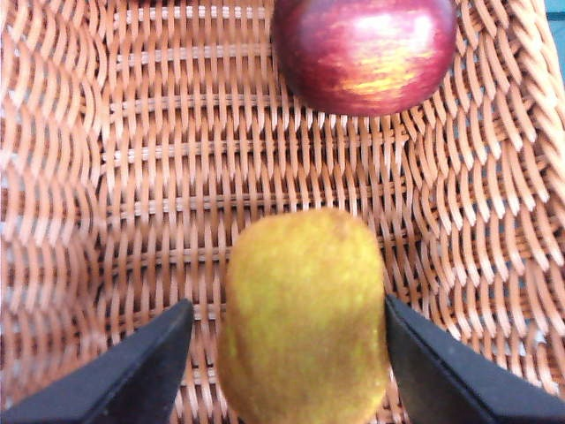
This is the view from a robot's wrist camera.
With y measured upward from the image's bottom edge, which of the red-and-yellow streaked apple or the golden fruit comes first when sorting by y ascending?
the golden fruit
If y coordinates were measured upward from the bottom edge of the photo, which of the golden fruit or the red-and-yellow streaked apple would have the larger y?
the red-and-yellow streaked apple
